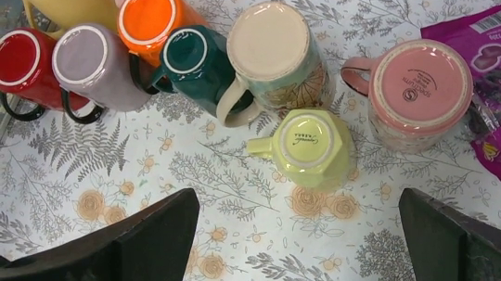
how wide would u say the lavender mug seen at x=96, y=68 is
~7.5 centimeters

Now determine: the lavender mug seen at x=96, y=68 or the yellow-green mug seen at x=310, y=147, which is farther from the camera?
the lavender mug

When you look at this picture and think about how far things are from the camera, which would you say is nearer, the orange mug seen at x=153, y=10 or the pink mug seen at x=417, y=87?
the pink mug

